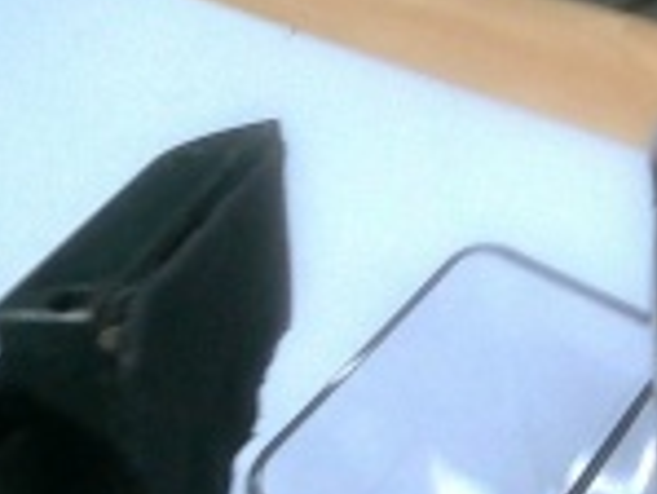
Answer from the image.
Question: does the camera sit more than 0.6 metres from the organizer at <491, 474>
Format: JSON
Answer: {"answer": false}

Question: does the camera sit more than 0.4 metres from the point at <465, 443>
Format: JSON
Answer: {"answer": false}

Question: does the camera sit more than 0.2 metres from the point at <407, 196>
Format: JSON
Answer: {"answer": true}

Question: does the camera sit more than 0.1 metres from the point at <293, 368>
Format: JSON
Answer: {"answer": true}

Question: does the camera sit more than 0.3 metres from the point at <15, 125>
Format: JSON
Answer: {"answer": true}

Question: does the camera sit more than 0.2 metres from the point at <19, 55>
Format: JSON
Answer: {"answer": true}

